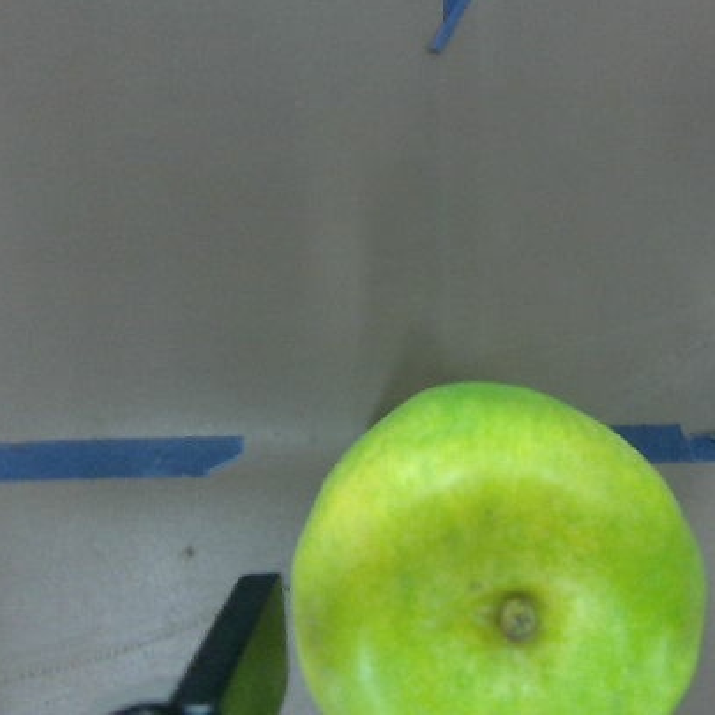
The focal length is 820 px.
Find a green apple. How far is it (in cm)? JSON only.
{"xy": [500, 558], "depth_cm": 15.6}
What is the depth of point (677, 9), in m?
0.203
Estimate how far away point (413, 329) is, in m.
0.204
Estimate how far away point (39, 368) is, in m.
0.201
